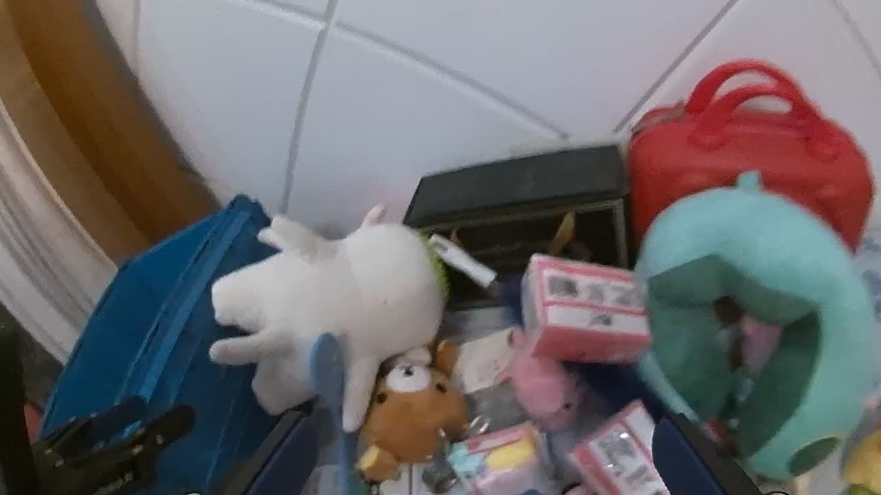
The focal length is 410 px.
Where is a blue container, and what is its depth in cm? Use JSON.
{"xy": [149, 347], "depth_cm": 29.1}
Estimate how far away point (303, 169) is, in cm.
62.9
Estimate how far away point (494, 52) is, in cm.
44.0
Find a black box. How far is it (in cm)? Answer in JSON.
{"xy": [507, 210], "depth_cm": 45.6}
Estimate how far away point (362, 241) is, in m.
0.404
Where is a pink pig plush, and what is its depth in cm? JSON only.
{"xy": [544, 386], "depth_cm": 38.8}
